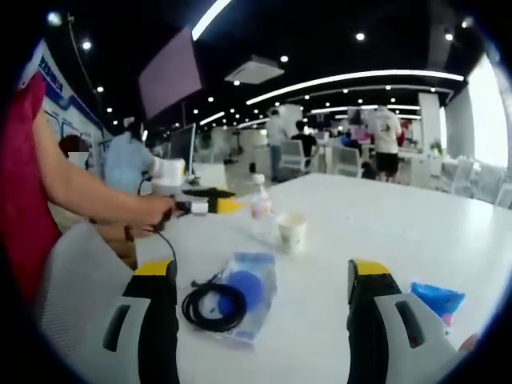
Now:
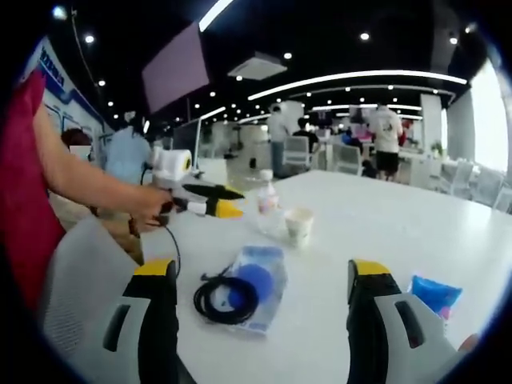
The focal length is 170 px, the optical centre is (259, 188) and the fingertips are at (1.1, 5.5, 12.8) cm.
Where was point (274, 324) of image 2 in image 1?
[262, 333]
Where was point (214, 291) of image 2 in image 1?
[203, 298]
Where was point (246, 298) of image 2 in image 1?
[235, 305]
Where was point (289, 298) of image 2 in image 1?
[279, 305]
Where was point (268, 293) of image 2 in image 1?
[257, 300]
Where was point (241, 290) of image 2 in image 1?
[230, 296]
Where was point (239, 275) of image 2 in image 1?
[229, 282]
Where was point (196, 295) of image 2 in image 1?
[185, 302]
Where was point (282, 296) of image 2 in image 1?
[271, 304]
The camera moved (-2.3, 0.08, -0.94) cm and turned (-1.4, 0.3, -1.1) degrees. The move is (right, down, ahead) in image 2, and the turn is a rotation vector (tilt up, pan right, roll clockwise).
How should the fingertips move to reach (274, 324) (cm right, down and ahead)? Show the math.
Same point in image 1: (262, 333)
Lens distortion: too large to triangulate
Depth by eye: about 20.3 cm
Right of the camera: about 2.4 cm
Down from the camera: about 21.3 cm
Offset = (right, down, depth) - fingertips = (2.4, 21.3, 20.3) - (1.1, 5.5, 12.8) = (1.3, 15.8, 7.5) cm
Would closing now pinch that exact spot? no
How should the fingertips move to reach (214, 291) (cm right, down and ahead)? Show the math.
Same point in image 1: (203, 298)
Lens distortion: too large to triangulate
Depth by eye: about 26.5 cm
Right of the camera: about -8.5 cm
Down from the camera: about 19.1 cm
Offset = (right, down, depth) - fingertips = (-8.5, 19.1, 26.5) - (1.1, 5.5, 12.8) = (-9.6, 13.6, 13.7) cm
Would closing now pinch that exact spot? no
